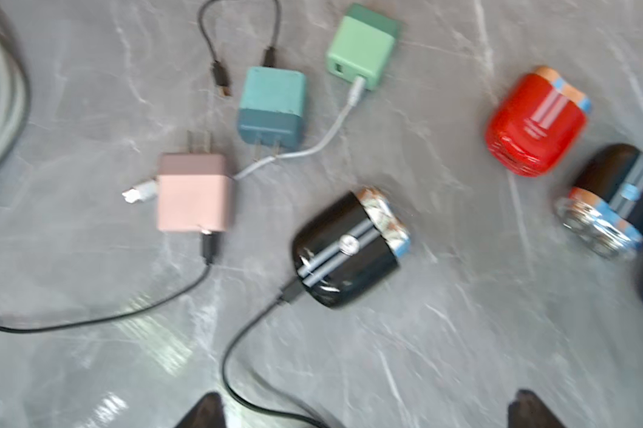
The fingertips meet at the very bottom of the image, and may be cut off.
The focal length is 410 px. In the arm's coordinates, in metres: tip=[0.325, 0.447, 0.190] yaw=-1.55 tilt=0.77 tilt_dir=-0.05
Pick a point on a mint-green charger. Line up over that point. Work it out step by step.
Mint-green charger: pixel (362, 45)
Where the gripper would land: (351, 354)
Gap right in the picture ~ 0.004 m
Gap up in the picture ~ 0.191 m
Picture right, in the arm's axes = (cos(yaw), sin(yaw)) = (cos(-1.55), sin(-1.55)) = (0.021, -1.000)
Picture up, in the arm's axes = (-sin(yaw), cos(yaw)) = (1.000, 0.021)
Move = gap right * picture right + gap up * picture up = 0.004 * (0.021, -1.000) + 0.191 * (1.000, 0.021) = (0.191, 0.000) m
Target = tip + move = (0.325, 0.447) + (0.191, 0.000) = (0.516, 0.447) m
Length of the move = sqrt(0.191**2 + 0.000**2) = 0.191 m
Lined up already (within 0.02 m)? 0.191 >= 0.02, so no
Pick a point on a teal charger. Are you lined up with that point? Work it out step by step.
Teal charger: pixel (272, 108)
Where the gripper would land: (351, 354)
Gap right in the picture ~ -0.055 m
Gap up in the picture ~ 0.143 m
Picture right, in the arm's axes = (cos(yaw), sin(yaw)) = (cos(-1.55), sin(-1.55)) = (0.021, -1.000)
Picture up, in the arm's axes = (-sin(yaw), cos(yaw)) = (1.000, 0.021)
Move = gap right * picture right + gap up * picture up = -0.055 * (0.021, -1.000) + 0.143 * (1.000, 0.021) = (0.142, 0.058) m
Target = tip + move = (0.325, 0.447) + (0.142, 0.058) = (0.467, 0.505) m
Length of the move = sqrt(0.142**2 + 0.058**2) = 0.153 m
Lined up (within 0.02 m)? 0.153 >= 0.02, so no
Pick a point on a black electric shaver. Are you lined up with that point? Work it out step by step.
Black electric shaver: pixel (345, 247)
Where the gripper would land: (351, 354)
Gap right in the picture ~ -0.006 m
Gap up in the picture ~ 0.058 m
Picture right, in the arm's axes = (cos(yaw), sin(yaw)) = (cos(-1.55), sin(-1.55)) = (0.021, -1.000)
Picture up, in the arm's axes = (-sin(yaw), cos(yaw)) = (1.000, 0.021)
Move = gap right * picture right + gap up * picture up = -0.006 * (0.021, -1.000) + 0.058 * (1.000, 0.021) = (0.058, 0.007) m
Target = tip + move = (0.325, 0.447) + (0.058, 0.007) = (0.383, 0.454) m
Length of the move = sqrt(0.058**2 + 0.007**2) = 0.058 m
Lined up (within 0.02 m)? 0.058 >= 0.02, so no
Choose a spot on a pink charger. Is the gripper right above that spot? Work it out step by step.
Pink charger: pixel (196, 194)
Where the gripper would land: (351, 354)
Gap right in the picture ~ -0.097 m
Gap up in the picture ~ 0.087 m
Picture right, in the arm's axes = (cos(yaw), sin(yaw)) = (cos(-1.55), sin(-1.55)) = (0.021, -1.000)
Picture up, in the arm's axes = (-sin(yaw), cos(yaw)) = (1.000, 0.021)
Move = gap right * picture right + gap up * picture up = -0.097 * (0.021, -1.000) + 0.087 * (1.000, 0.021) = (0.085, 0.099) m
Target = tip + move = (0.325, 0.447) + (0.085, 0.099) = (0.410, 0.546) m
Length of the move = sqrt(0.085**2 + 0.099**2) = 0.130 m
Lined up (within 0.02 m)? 0.130 >= 0.02, so no
